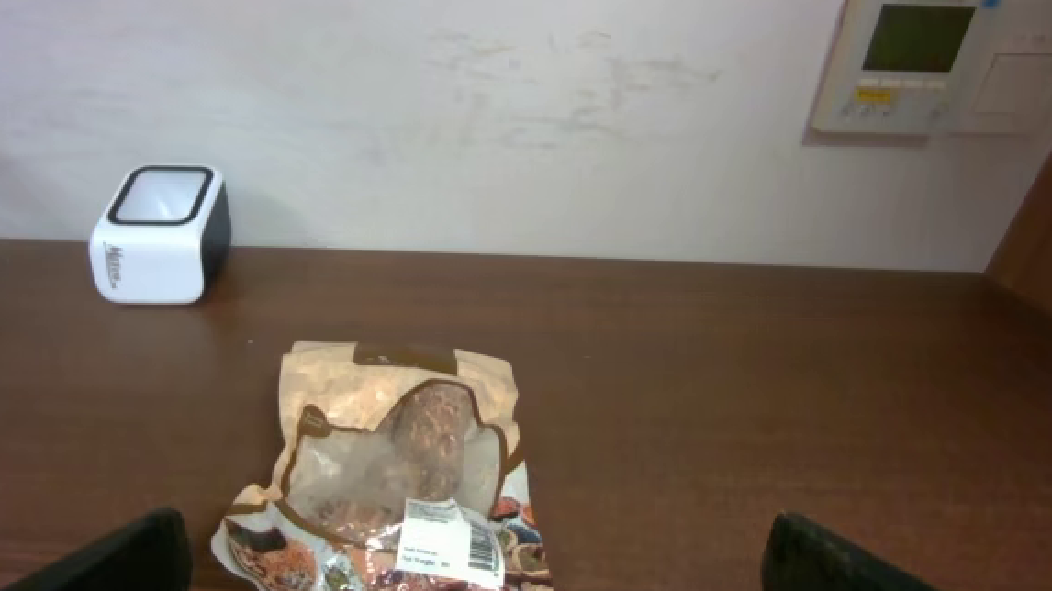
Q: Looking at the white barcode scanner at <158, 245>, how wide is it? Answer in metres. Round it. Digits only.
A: 0.12
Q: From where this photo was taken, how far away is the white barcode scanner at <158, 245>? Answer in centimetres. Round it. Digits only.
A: 48
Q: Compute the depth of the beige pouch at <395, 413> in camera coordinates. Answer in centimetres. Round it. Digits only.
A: 34
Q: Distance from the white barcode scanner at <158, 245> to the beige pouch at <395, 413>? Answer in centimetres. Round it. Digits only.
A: 28
